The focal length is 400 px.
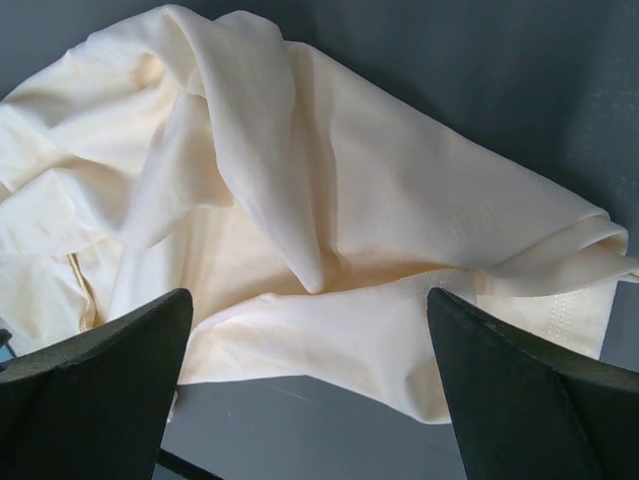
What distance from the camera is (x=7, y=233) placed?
295mm

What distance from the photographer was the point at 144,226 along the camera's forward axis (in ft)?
0.613

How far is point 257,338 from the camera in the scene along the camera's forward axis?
248 millimetres

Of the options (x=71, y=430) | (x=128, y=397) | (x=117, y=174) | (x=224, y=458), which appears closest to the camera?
(x=71, y=430)

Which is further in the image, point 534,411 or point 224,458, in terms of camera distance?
point 224,458

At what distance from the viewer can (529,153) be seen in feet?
0.496

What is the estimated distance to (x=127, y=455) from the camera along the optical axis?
9.7 centimetres

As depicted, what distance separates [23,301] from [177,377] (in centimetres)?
30.6

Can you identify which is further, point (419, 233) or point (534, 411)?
point (419, 233)

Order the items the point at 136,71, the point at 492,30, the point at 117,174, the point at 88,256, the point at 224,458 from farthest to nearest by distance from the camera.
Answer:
the point at 224,458
the point at 88,256
the point at 117,174
the point at 136,71
the point at 492,30

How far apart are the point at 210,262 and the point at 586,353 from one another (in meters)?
0.205

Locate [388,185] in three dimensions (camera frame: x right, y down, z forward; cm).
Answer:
(2.7, -2.1, 15.3)

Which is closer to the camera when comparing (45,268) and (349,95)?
(349,95)

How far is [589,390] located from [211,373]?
0.939ft

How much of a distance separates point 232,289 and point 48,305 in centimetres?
21.2

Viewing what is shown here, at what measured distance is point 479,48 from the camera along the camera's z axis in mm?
142

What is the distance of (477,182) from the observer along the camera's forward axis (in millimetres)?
144

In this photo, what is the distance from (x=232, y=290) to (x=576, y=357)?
0.657 feet

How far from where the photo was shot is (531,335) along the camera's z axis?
98mm

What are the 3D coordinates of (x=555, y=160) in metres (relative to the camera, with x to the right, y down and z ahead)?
(0.090, -0.030, 0.149)

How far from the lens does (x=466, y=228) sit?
0.463ft

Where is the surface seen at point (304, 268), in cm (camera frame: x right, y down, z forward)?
(-0.7, 1.3, 18.2)
